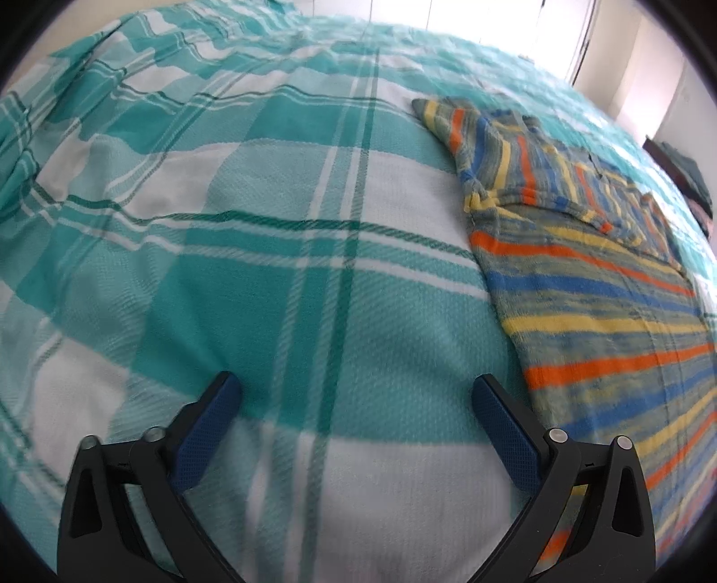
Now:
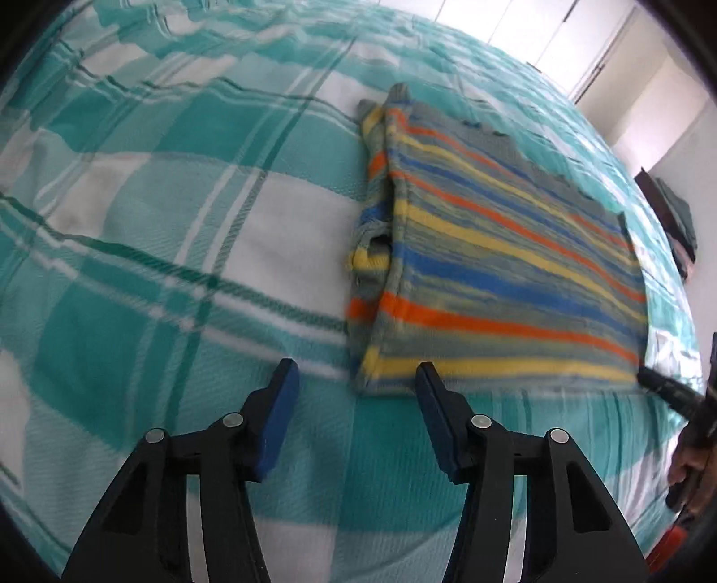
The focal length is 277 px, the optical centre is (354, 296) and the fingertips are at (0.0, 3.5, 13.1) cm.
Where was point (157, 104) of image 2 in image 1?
[226, 109]
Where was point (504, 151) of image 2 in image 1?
[536, 132]
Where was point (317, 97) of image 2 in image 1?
[378, 98]
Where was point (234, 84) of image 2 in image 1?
[300, 90]
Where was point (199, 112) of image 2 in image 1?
[279, 111]
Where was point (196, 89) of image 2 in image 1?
[265, 95]
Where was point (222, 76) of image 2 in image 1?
[286, 84]
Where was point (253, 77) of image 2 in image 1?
[313, 85]
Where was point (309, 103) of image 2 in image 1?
[375, 102]
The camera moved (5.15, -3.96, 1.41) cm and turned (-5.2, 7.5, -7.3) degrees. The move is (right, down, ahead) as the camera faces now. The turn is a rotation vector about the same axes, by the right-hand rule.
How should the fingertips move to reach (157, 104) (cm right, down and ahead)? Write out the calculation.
In image 1: (226, 109)
Lens distortion: too large to triangulate
Estimated depth ≈ 14.7 cm
Right of the camera ≈ -17.0 cm
Down from the camera ≈ -16.5 cm
From the fingertips = (right, down, depth) − fingertips = (-17.0, -16.5, 14.7) − (0.0, 3.5, 13.1) = (-17.0, -20.0, 1.6) cm
If I closed now, would that point be between the fingertips? no
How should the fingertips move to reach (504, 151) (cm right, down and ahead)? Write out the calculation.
In image 1: (536, 132)
Lens distortion: too large to triangulate
Estimated depth ≈ 22.6 cm
Right of the camera ≈ 15.5 cm
Down from the camera ≈ -15.0 cm
From the fingertips = (right, down, depth) − fingertips = (15.5, -15.0, 22.6) − (0.0, 3.5, 13.1) = (15.5, -18.5, 9.5) cm
If I closed now, would that point be between the fingertips? no
